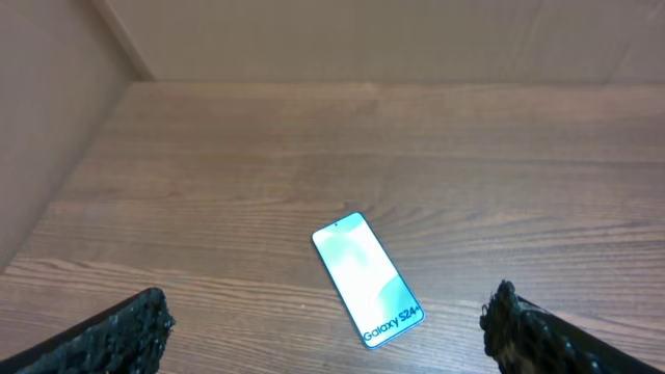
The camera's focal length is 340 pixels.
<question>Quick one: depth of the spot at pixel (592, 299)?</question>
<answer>36.9 centimetres or so.</answer>
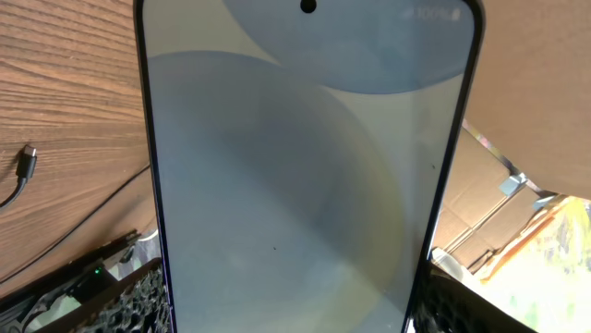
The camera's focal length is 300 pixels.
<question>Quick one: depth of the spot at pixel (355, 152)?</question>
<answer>7.4 centimetres or so.</answer>
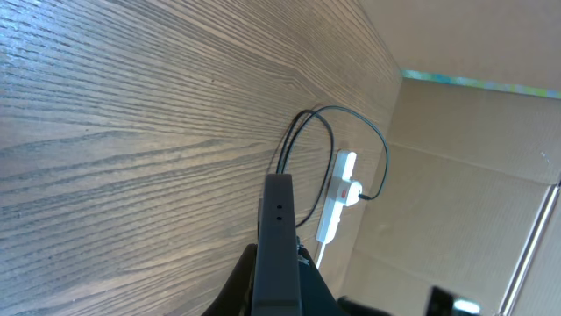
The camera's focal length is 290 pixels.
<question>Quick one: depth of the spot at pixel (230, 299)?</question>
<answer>6.0 centimetres or so.</answer>
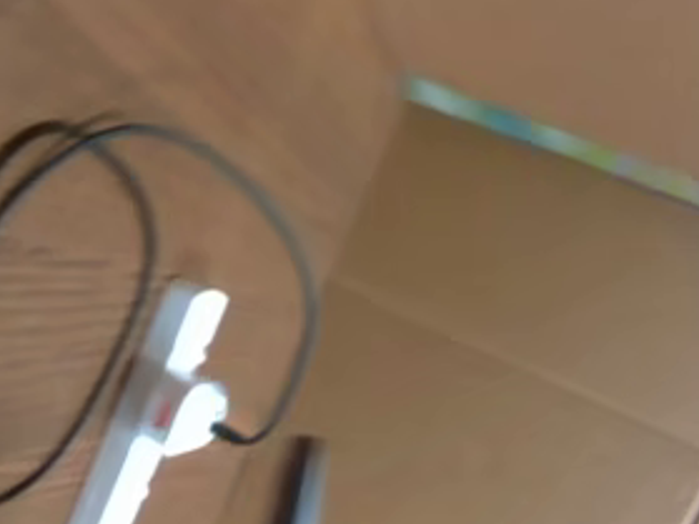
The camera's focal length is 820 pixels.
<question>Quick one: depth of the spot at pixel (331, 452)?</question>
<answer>89.3 centimetres or so.</answer>
